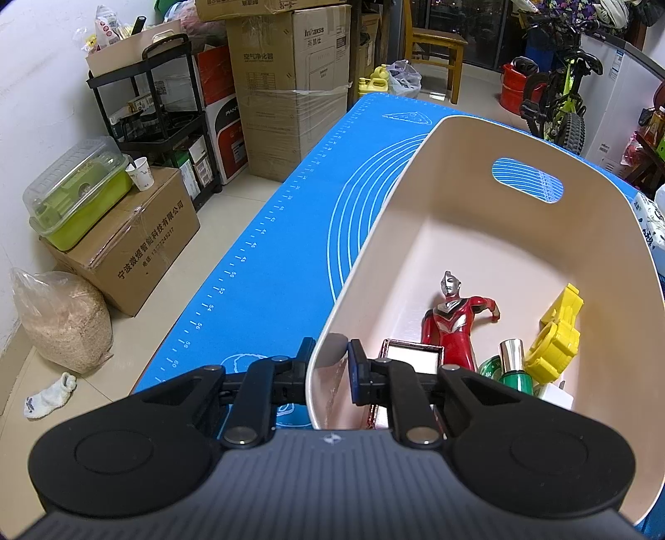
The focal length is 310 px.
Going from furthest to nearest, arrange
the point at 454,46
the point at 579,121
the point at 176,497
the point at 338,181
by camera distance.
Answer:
1. the point at 454,46
2. the point at 579,121
3. the point at 338,181
4. the point at 176,497

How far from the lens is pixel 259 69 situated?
2.464 feet

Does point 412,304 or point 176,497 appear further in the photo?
point 412,304

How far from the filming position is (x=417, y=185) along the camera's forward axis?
216 millimetres

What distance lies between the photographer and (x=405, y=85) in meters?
1.452

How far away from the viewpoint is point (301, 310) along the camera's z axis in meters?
0.250

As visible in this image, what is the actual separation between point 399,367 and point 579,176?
0.271m

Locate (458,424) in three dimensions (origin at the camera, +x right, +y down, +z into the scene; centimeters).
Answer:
(3.1, 3.8, 6.6)

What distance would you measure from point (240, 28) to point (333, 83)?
1.260 feet

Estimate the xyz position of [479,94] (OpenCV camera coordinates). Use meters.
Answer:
(1.031, -1.260, 1.779)

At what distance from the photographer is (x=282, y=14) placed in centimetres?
59.0

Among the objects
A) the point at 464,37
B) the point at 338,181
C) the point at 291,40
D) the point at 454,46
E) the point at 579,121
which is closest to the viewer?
the point at 338,181

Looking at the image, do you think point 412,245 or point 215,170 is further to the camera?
point 215,170

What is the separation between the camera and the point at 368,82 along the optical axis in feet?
4.102

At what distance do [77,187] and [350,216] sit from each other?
2.564 ft

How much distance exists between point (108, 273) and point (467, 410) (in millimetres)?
812

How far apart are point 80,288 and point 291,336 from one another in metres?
0.742

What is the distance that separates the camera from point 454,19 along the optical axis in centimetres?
200.3

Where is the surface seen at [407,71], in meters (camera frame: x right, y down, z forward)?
(0.408, -1.116, 1.440)

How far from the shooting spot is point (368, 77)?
1352 mm

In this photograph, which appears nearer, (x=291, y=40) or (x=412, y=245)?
(x=412, y=245)

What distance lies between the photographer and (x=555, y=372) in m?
0.161

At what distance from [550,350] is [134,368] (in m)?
0.833
